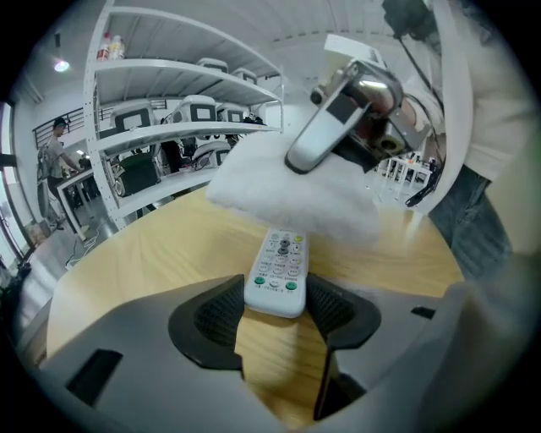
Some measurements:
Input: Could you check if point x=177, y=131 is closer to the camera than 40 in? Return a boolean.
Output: True
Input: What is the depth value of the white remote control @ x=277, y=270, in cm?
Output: 9.8 cm
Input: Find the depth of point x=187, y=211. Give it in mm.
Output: 237 mm
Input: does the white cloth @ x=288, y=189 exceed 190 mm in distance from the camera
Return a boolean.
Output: False
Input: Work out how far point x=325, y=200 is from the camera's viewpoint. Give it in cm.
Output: 9.3 cm
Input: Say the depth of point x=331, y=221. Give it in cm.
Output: 9.4 cm
